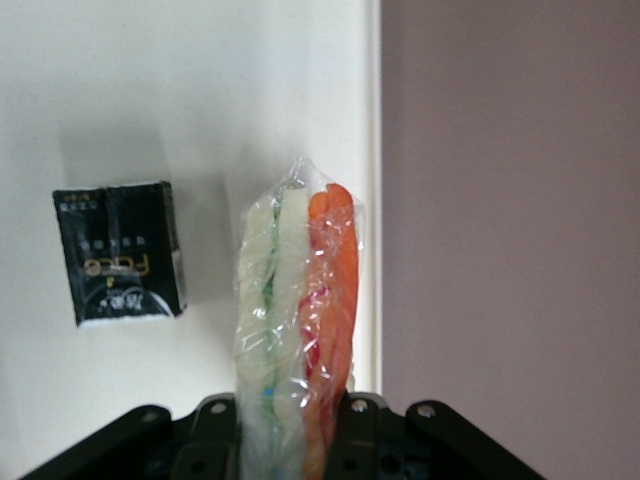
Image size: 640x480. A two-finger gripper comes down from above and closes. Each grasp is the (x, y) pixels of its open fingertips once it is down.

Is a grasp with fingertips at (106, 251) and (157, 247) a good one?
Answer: No

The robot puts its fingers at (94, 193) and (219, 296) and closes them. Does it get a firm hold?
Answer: No

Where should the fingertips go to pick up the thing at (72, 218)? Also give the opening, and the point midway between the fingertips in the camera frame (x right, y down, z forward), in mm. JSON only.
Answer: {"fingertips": [[62, 258], [199, 241]], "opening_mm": 75, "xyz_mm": [-108, 5, 216]}

